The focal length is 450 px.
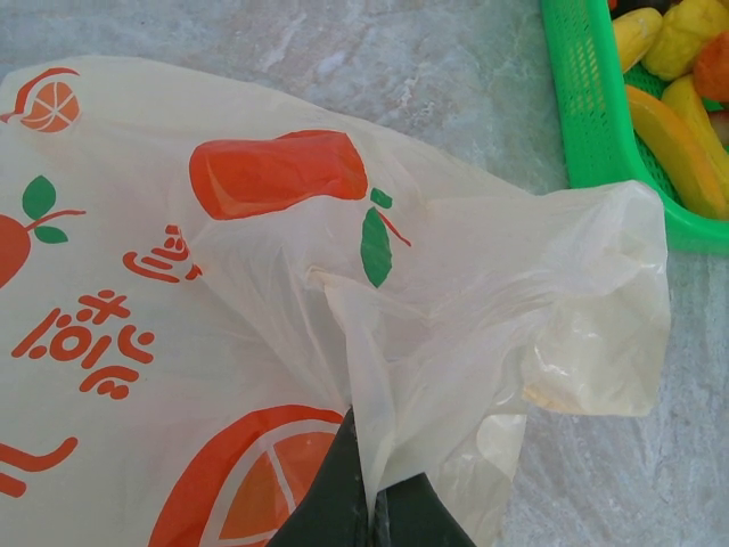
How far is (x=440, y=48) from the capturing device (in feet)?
1.361

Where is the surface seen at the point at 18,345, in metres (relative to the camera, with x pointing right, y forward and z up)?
(-0.185, 0.238, -0.038)

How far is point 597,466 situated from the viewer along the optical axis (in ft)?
1.049

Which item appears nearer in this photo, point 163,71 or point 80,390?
point 80,390

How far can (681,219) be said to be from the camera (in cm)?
28.9

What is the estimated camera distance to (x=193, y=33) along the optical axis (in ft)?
1.160

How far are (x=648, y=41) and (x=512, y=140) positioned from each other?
0.176 m

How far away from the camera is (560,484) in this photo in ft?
1.013

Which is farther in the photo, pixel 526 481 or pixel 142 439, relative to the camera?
pixel 526 481

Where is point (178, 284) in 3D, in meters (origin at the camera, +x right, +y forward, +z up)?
(-0.109, 0.262, -0.005)

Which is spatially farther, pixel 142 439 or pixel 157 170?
pixel 157 170

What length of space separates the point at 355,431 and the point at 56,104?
306mm

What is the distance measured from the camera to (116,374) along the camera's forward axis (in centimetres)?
24.7

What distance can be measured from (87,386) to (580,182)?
37.9 cm

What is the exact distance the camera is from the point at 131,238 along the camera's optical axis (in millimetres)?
267

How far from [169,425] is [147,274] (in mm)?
89

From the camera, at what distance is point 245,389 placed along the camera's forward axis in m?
0.235
